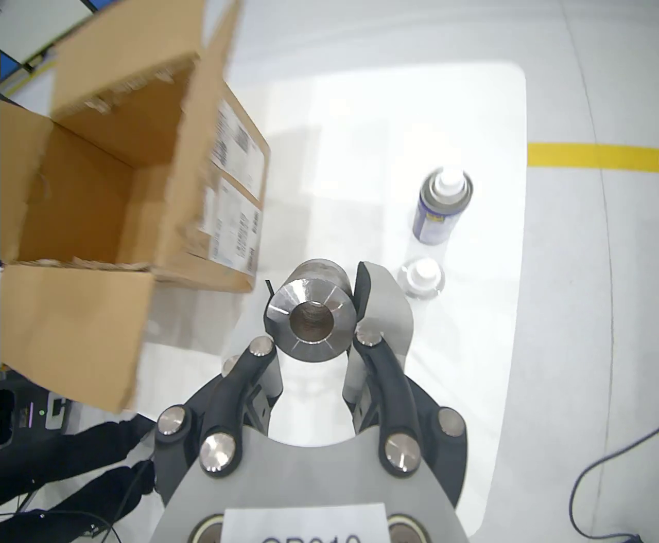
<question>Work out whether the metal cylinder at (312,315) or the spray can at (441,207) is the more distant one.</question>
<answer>the spray can</answer>
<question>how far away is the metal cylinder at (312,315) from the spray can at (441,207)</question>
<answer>6.9 inches</answer>
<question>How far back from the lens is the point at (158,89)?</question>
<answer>11.4 inches</answer>
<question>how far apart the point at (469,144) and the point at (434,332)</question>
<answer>9.6 inches</answer>
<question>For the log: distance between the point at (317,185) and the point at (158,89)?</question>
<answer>9.2 inches</answer>
